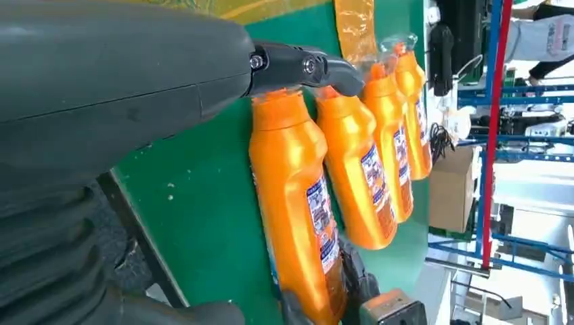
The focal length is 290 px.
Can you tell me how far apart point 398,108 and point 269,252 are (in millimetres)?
264

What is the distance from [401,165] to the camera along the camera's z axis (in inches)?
17.91

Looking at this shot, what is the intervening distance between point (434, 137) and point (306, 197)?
71.9 centimetres

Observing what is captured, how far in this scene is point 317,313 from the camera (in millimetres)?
307

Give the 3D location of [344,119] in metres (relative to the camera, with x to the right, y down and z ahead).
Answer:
(0.060, -0.050, 0.329)

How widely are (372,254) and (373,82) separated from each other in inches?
13.54

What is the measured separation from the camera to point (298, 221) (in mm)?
280

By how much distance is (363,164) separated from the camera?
1.167 ft

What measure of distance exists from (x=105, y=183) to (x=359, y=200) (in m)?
0.28

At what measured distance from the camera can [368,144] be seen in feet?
1.14

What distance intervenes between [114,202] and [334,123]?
22.9 cm

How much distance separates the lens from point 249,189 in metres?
0.29

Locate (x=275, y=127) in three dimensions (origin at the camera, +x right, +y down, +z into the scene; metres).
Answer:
(-0.014, -0.032, 0.257)

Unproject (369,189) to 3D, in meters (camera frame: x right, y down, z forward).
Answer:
(0.099, 0.032, 0.370)

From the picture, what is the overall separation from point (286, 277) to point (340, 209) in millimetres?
162

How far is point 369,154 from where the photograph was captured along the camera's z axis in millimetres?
356

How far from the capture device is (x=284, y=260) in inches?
11.61

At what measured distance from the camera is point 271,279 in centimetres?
33.3
